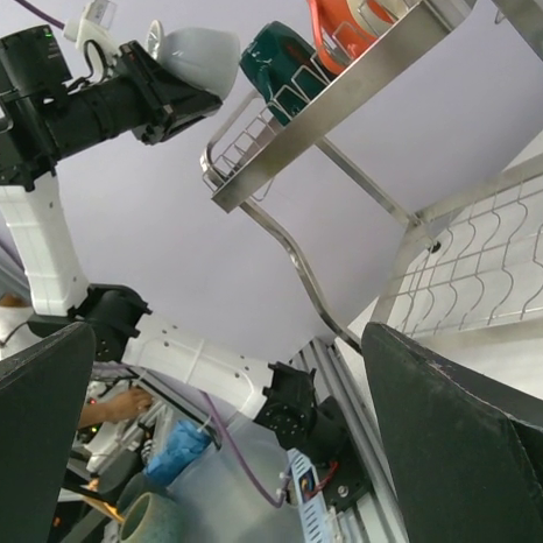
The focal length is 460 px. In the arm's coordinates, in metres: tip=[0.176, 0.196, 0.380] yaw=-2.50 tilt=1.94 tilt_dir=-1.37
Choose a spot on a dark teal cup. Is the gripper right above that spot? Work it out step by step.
Dark teal cup: pixel (280, 60)
Where the gripper would land: right of the image
Error right in the image ~ 0.133 m, ignoring height (the point only appears left of the landing spot because of the viewpoint)
Error up in the image ~ 0.402 m
Image right, in the arm's axes = (cos(yaw), sin(yaw)) = (cos(-2.50), sin(-2.50)) = (-0.801, -0.598)
Image up, in the arm's axes = (-sin(yaw), cos(yaw)) = (0.598, -0.801)
Move = error right * image right + error up * image up = 0.133 * (-0.801, -0.598) + 0.402 * (0.598, -0.801) = (0.134, -0.402) m
New position = tip + move = (0.176, 0.196) + (0.134, -0.402) = (0.310, -0.206) m
Length of the move = sqrt(0.134**2 + (-0.402)**2) = 0.424 m
Lined up (within 0.02 m)? 0.424 >= 0.02, so no
